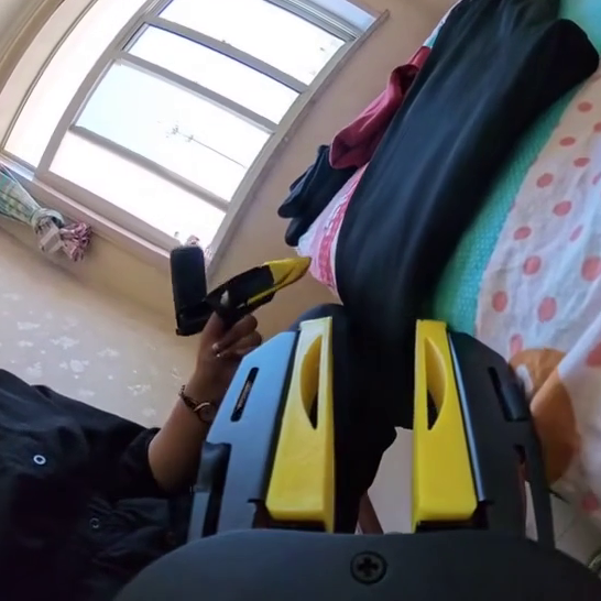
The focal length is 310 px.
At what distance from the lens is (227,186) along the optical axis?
180.6cm

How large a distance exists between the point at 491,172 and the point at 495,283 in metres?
0.084

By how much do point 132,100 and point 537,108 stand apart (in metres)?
2.246

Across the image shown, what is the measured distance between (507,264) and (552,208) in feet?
0.111

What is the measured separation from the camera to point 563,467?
0.067m

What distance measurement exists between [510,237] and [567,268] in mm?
42

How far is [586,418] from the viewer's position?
0.196ft

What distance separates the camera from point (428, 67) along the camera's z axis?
35.7cm

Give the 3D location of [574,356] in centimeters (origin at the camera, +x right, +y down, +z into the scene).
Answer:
(7.9, 1.5, 6.5)

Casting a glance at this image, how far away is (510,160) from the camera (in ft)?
0.482

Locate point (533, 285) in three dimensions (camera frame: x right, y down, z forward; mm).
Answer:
(90, -8, 98)

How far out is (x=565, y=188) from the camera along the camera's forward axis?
0.101 meters

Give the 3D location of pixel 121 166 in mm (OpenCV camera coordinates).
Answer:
(-1135, -824, 1713)

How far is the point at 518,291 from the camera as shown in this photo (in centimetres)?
10.5

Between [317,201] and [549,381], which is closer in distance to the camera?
[549,381]

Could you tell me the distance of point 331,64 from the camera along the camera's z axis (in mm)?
1610

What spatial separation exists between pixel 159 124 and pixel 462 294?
83.29 inches

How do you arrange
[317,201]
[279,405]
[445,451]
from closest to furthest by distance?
1. [445,451]
2. [279,405]
3. [317,201]

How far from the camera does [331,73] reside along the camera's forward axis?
1.507 metres

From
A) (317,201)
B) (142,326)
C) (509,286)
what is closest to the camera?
(509,286)

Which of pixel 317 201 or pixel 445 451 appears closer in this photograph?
pixel 445 451

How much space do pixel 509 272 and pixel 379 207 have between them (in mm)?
192

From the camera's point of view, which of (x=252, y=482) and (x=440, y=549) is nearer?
(x=440, y=549)
